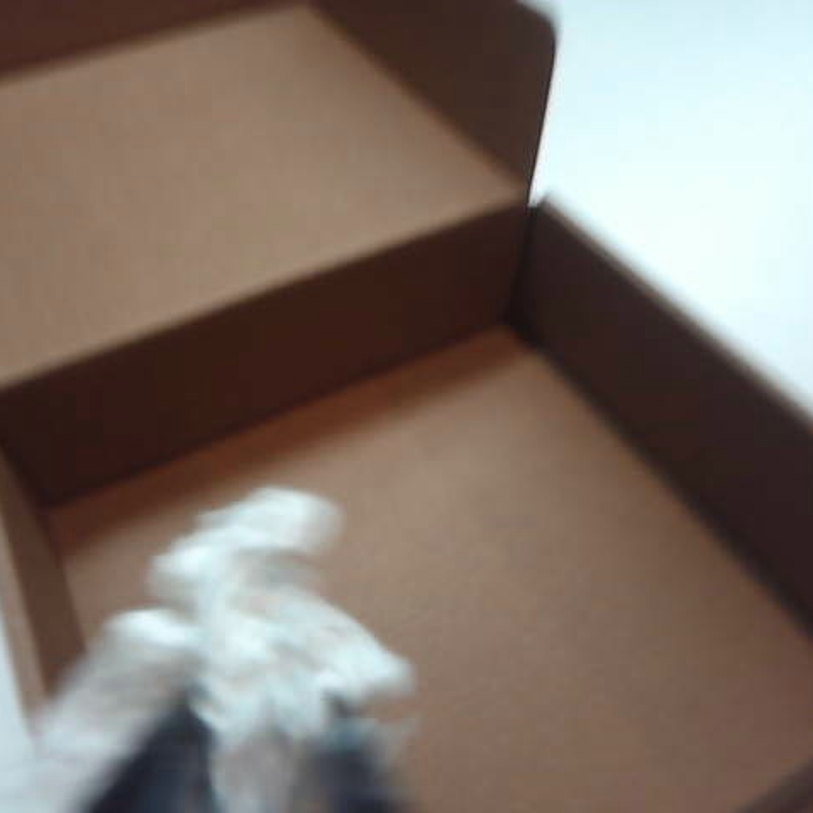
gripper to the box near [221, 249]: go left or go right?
left
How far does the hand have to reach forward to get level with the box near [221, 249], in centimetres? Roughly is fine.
18 cm
